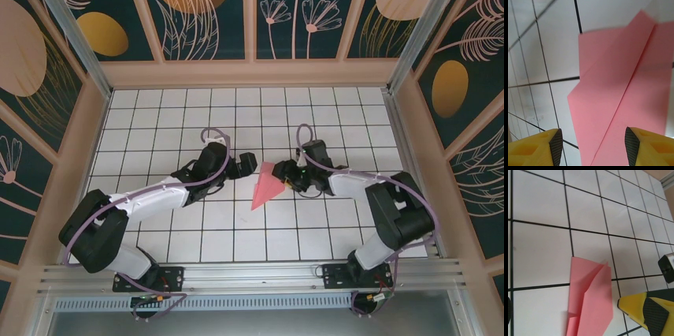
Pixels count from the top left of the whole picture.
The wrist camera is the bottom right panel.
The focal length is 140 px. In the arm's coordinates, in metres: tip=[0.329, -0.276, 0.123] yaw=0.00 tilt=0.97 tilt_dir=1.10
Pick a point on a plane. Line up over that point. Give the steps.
Plane: at (591, 301)
Going straight down, the gripper lands at: (530, 304)
Offset right in the picture ~ 0.104 m
Offset up in the picture ~ 0.006 m
Picture right, in the arm's axes = (cos(yaw), sin(yaw)) = (cos(0.00), sin(0.00)) = (1.000, 0.000)
Picture up, in the arm's axes = (-sin(yaw), cos(yaw)) = (0.000, 1.000)
Move = offset right * picture right + offset up * picture up = 0.104 * (1.000, 0.000) + 0.006 * (0.000, 1.000) = (0.104, 0.006) m
New position = tip + move = (0.329, -0.276) + (0.104, 0.006) = (0.433, -0.270) m
Length of the move = sqrt(0.104**2 + 0.006**2) = 0.104 m
Lined up before the move (within 0.02 m)? 0.104 >= 0.02, so no
